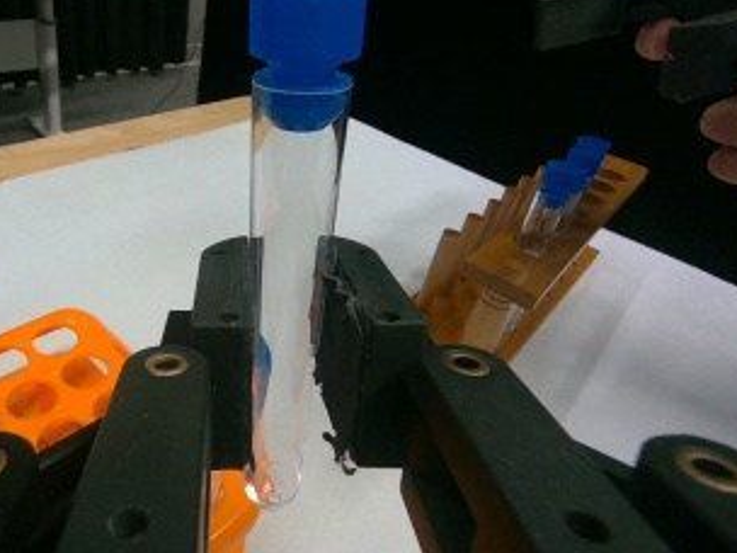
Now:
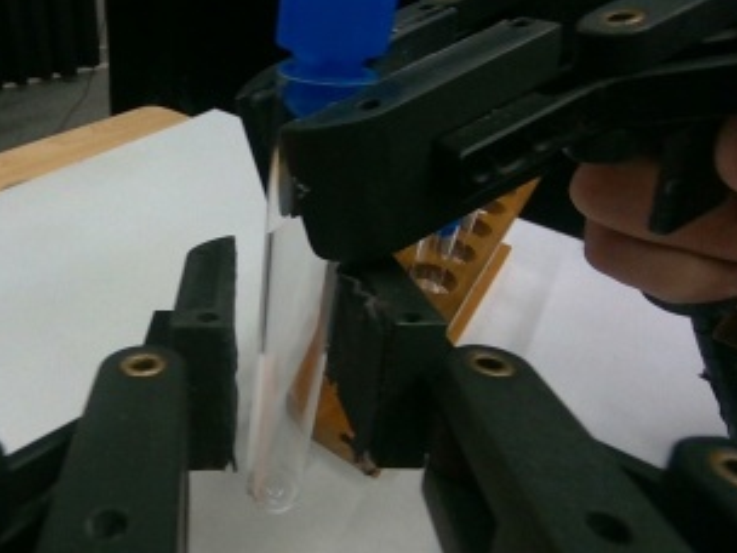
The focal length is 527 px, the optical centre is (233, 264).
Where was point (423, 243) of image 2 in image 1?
[531, 212]
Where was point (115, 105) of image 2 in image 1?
[201, 100]
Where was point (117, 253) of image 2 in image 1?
[230, 211]
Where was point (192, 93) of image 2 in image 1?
hidden
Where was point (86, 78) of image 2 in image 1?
[172, 74]
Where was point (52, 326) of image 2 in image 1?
[177, 261]
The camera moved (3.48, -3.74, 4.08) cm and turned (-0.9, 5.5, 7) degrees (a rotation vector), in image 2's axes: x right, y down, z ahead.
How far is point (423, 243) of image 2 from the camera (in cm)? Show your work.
Match in image 1: (531, 212)
Lens distortion: small
Corrected for the turn = (531, 212) rotated by (0.9, -5.5, -7) degrees = (460, 175)
Parallax in y = 175 - 243 = -68 px
Pixels from centre = 175 - 264 = -89 px
Depth = (focal length * move down - pixels from centre * move ahead) / parallax = (527 * (-3.74) - (-89) * 4.08) / (-68) = (-1970.98 - (-363.12)) / (-68) = -1607.86 / (-68) = 23.6 cm
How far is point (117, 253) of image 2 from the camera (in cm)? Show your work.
Match in image 1: (230, 211)
Lens distortion: small
Corrected for the turn = (230, 211) rotated by (0.9, -5.5, -7) degrees = (172, 206)
Parallax in x = 172 - 117 = 55 px
Pixels from centre = 172 - 233 = -61 px
Depth = (focal length * move right - pixels from centre * move ahead) / parallax = (527 * 3.48 - (-61) * 4.08) / 55 = (1833.96 - (-248.88)) / 55 = 2082.84 / 55 = 37.9 cm
